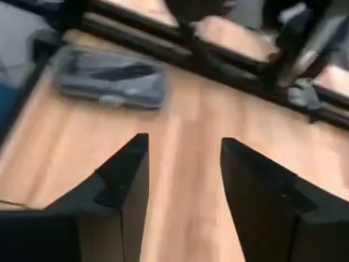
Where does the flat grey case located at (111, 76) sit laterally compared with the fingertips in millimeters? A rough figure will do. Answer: 76 left
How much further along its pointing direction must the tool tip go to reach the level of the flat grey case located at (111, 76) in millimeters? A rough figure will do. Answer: 300
